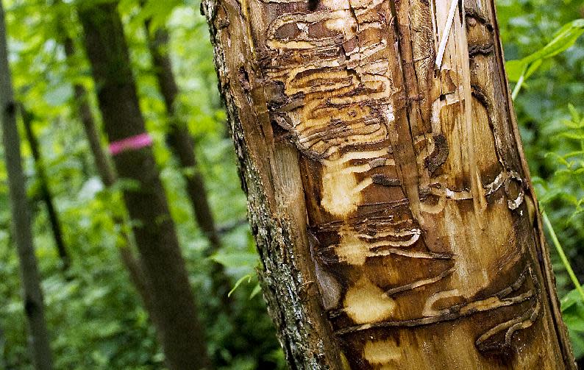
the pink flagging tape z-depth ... 11.9 ft.
